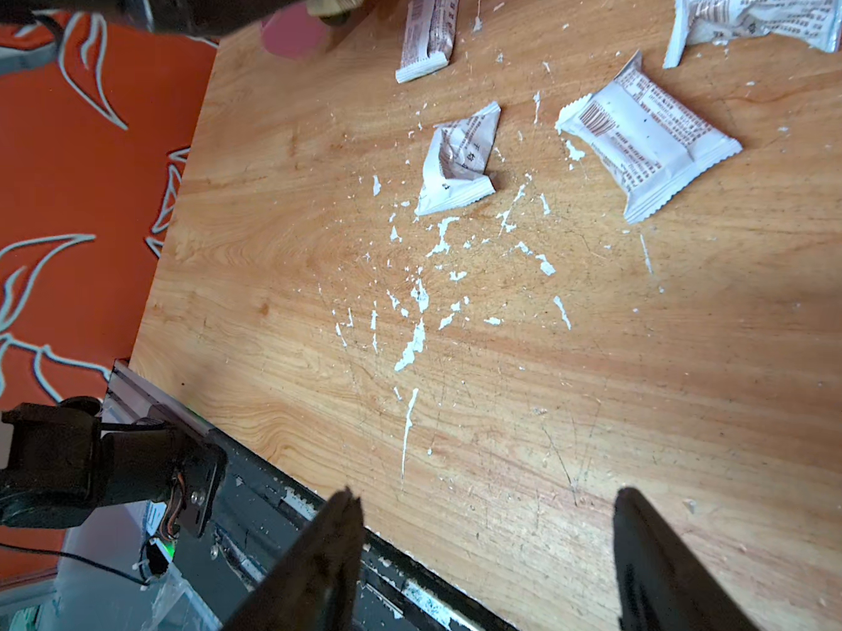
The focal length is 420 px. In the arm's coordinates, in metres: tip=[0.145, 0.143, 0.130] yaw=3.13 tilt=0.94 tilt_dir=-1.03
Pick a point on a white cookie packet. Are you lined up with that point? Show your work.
White cookie packet: pixel (654, 142)
Going straight down, the gripper lands at: (642, 464)
Offset right in the image ≈ 0.024 m
Offset up in the image ≈ 0.135 m
Image right, in the arm's axes = (cos(yaw), sin(yaw)) = (cos(3.13), sin(3.13)) = (-1.000, 0.012)
Image up, in the arm's axes = (-sin(yaw), cos(yaw)) = (-0.012, -1.000)
Move = offset right × image right + offset up × image up = 0.024 × (-1.000, 0.012) + 0.135 × (-0.012, -1.000) = (-0.026, -0.135) m
New position = tip + move = (0.145, 0.143) + (-0.026, -0.135) = (0.119, 0.008) m
Distance to move = √((-0.026)² + (-0.135)²) = 0.137 m
Lined up (within 0.02 m)? 0.137 ≥ 0.02, so no
